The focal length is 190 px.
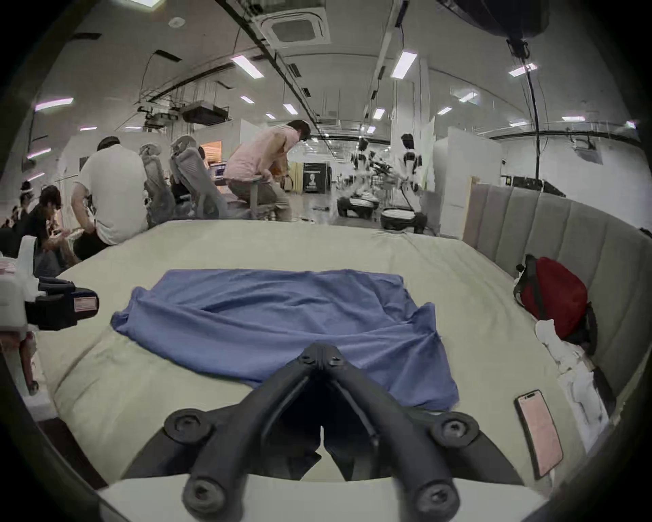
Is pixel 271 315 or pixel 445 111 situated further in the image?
pixel 445 111

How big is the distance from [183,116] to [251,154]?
639.5 centimetres

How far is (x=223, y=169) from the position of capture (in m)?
1.867

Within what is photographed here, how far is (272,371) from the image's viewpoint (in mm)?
233

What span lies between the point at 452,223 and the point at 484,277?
2.573 metres

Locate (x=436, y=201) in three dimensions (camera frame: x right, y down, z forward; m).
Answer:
(1.842, -1.009, 2.801)

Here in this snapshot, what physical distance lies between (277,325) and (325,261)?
11.82 inches

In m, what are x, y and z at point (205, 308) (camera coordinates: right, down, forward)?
(-0.236, 0.092, 0.325)

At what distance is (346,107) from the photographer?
6123 mm

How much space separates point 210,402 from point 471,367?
1.302ft

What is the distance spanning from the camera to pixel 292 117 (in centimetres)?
624.1

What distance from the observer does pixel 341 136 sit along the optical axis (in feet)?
22.267

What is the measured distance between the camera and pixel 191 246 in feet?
2.160

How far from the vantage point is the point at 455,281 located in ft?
1.645

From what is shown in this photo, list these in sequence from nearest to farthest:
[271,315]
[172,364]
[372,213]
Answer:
1. [172,364]
2. [271,315]
3. [372,213]

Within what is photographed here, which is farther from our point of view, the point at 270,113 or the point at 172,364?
the point at 270,113

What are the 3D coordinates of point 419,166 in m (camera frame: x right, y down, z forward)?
(1.400, -1.410, 2.447)

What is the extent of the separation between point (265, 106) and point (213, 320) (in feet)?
27.896

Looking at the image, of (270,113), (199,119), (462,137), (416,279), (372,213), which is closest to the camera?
(416,279)

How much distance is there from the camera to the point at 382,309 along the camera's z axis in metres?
0.351

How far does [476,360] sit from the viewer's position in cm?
24.3

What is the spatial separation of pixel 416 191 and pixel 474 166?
1053 mm

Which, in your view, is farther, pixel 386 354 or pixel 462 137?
pixel 462 137
